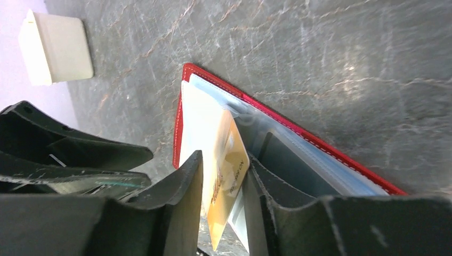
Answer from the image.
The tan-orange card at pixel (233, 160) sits 2 cm from the gripper's fingertips.
